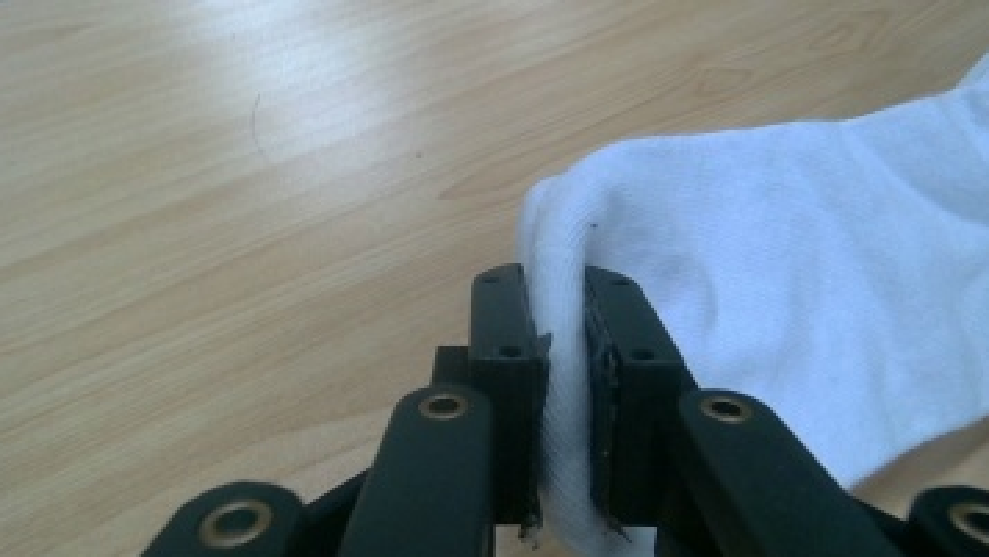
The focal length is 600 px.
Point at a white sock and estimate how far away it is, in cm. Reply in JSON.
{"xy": [857, 256], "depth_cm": 13.4}
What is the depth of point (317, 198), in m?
0.216
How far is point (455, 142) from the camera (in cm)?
23.5
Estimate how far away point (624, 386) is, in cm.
8.0
